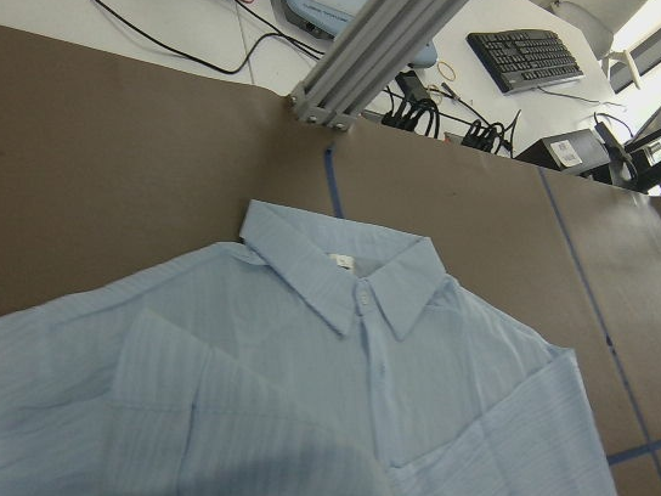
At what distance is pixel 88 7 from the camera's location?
0.617m

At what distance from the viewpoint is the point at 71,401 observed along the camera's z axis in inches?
12.90

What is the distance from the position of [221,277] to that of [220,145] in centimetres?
12.7

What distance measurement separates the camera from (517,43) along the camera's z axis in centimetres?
123.5

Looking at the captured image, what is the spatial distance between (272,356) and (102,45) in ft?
1.320

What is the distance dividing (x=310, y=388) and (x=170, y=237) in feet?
0.499

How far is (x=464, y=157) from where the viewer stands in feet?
2.342

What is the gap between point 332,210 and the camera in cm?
52.9

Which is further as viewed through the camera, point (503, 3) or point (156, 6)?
point (503, 3)

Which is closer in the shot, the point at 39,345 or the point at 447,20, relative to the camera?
the point at 39,345

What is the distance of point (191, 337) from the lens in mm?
381

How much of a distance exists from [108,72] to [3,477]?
1.003ft

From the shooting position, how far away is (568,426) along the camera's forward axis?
58.2cm

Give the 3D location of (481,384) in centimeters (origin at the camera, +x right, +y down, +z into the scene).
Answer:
(14.4, 13.1, 53.6)

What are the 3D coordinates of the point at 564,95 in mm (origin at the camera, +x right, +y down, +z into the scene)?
(538, -351, 1300)

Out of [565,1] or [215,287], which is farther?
[565,1]

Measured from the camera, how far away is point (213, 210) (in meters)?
0.450

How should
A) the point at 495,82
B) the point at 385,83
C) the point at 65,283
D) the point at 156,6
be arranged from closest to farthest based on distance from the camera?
1. the point at 65,283
2. the point at 385,83
3. the point at 156,6
4. the point at 495,82

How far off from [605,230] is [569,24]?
961 mm

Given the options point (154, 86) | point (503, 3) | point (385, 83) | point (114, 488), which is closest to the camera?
point (114, 488)

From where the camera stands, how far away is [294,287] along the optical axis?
456mm

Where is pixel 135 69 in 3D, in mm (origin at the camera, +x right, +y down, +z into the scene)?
(-161, -147, 471)

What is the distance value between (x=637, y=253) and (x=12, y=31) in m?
0.870
